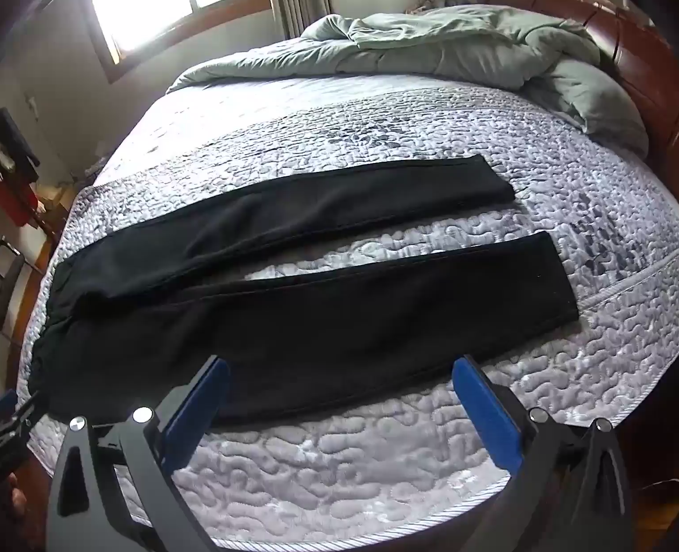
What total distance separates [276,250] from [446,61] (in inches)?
29.82

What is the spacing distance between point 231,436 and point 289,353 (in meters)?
0.105

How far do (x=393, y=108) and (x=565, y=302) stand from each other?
519 millimetres

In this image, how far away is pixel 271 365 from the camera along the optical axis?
247mm

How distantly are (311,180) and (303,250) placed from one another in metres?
0.120

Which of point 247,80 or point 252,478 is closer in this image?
point 252,478

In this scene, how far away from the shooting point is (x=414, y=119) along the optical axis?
1.565ft

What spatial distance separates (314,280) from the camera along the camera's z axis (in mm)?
287

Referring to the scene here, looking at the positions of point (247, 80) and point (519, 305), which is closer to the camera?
point (519, 305)

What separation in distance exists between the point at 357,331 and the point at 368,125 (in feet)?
1.388

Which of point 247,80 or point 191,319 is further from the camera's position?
point 247,80

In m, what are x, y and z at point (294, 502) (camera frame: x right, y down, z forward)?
(-0.041, 0.200, 0.176)

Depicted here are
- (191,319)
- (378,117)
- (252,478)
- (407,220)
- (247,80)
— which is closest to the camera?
(252,478)

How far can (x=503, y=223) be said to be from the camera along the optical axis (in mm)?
294

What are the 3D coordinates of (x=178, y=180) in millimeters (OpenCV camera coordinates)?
(-346, -207, 487)

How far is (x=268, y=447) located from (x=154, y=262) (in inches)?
12.18

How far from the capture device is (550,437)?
0.162 feet

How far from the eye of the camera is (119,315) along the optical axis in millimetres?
291

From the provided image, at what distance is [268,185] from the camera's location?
385 millimetres

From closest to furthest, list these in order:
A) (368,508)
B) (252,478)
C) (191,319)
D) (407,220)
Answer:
(368,508) → (252,478) → (191,319) → (407,220)

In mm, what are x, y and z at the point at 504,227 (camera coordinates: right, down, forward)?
(205, -62, 291)

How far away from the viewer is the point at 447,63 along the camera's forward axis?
57.2 centimetres

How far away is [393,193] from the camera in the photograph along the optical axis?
0.336 metres
